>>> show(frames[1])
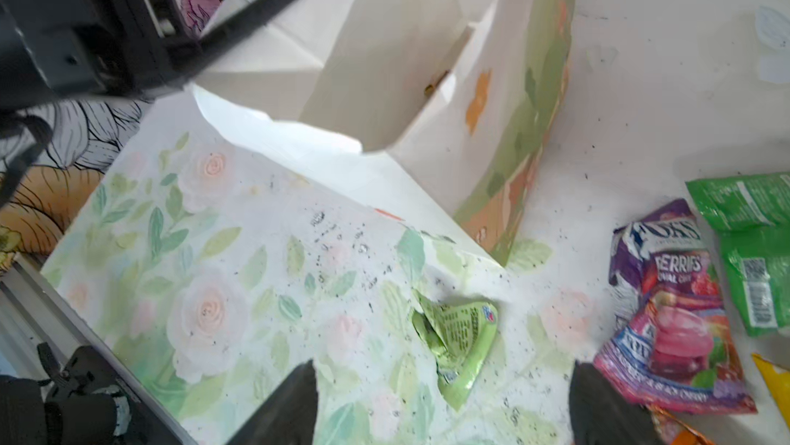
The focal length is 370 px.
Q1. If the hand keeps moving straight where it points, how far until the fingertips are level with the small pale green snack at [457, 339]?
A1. Approx. 15.8cm.

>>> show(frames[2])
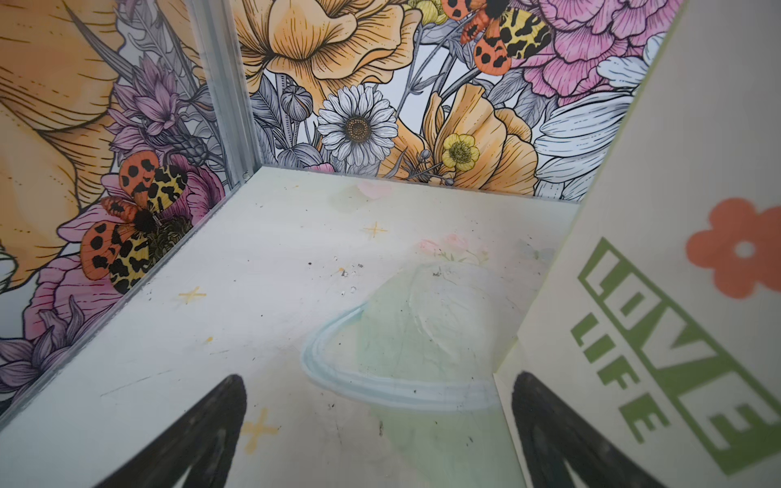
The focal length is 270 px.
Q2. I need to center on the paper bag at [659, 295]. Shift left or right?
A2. Right.

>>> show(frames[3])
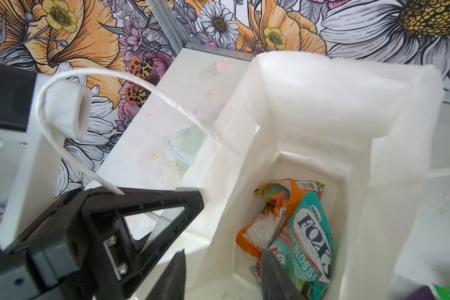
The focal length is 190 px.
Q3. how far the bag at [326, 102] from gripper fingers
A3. Approx. 15.2cm.

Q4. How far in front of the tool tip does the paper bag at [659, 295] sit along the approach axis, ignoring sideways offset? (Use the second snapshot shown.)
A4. Approx. 1.4cm.

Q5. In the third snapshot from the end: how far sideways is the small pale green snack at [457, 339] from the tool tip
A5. 1.5cm right.

